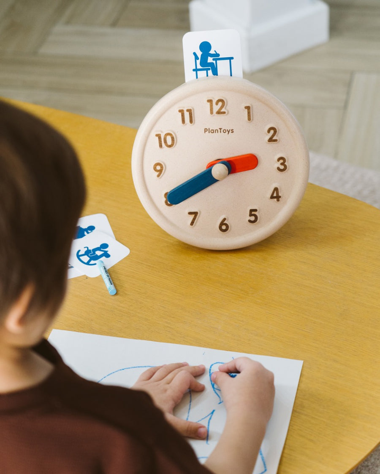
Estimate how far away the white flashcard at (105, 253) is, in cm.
94.1
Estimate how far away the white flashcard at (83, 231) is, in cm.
99.4
